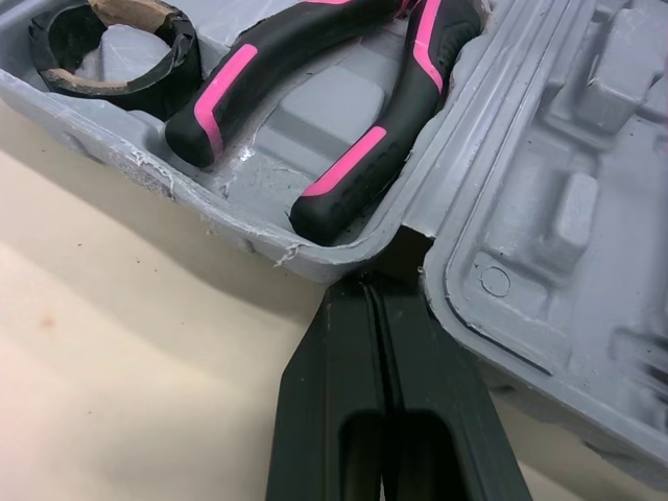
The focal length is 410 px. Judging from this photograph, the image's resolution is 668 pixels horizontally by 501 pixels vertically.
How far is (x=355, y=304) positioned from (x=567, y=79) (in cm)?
9.8

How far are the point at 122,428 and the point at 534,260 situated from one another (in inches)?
3.76

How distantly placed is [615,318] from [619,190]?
0.038m

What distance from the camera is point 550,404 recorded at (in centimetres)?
7.3

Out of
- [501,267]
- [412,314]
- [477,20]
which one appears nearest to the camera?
[412,314]

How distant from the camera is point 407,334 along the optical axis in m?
0.065

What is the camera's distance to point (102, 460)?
82mm

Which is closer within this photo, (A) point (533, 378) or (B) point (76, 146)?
(A) point (533, 378)

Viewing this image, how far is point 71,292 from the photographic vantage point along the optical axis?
0.315ft

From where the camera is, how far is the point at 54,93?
0.306 feet

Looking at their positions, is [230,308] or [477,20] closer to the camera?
[230,308]

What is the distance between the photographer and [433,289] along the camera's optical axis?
77mm

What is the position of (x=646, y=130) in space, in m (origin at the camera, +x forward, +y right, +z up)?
(0.123, 0.094, 0.037)

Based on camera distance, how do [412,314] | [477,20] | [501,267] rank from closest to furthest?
[412,314] → [501,267] → [477,20]

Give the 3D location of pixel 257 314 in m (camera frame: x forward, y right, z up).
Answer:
(0.097, -0.017, -0.014)

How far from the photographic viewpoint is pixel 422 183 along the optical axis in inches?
3.41

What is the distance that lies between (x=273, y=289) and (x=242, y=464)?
0.037 metres

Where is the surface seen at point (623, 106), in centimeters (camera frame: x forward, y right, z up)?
(11.0, 7.8, 3.9)

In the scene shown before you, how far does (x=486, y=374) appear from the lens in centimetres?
7.8

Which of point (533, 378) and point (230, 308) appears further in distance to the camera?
point (230, 308)

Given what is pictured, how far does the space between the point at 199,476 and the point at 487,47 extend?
0.123 metres

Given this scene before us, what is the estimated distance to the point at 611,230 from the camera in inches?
4.07

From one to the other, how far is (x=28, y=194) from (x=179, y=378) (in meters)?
0.061
